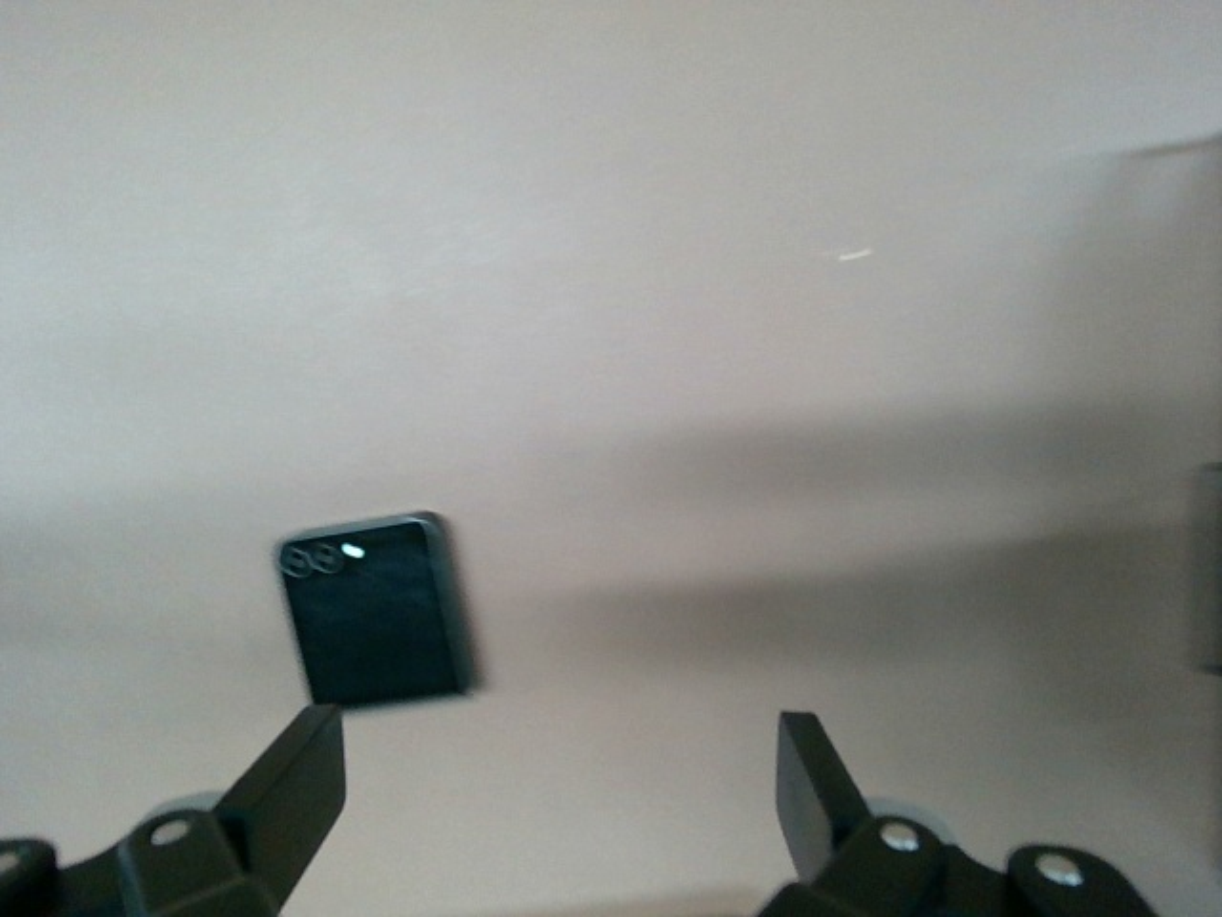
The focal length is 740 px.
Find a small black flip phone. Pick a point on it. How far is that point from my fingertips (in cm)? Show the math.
Where the fingertips would meet: pixel (567, 730), depth ≈ 16.4 cm
Small black flip phone: pixel (377, 612), depth ≈ 32.4 cm
Forward = object depth - fingertip depth = 32.4 - 16.4 = 16.0 cm
Right of the fingertips ≈ -9.4 cm
Down from the fingertips ≈ 0.6 cm
Total distance = √(forward² + right² + down²) = √(16.0² + (-9.4)² + 0.6²) = 18.6 cm
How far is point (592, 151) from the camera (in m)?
0.296
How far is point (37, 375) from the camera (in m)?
0.323
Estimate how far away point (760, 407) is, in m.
0.308
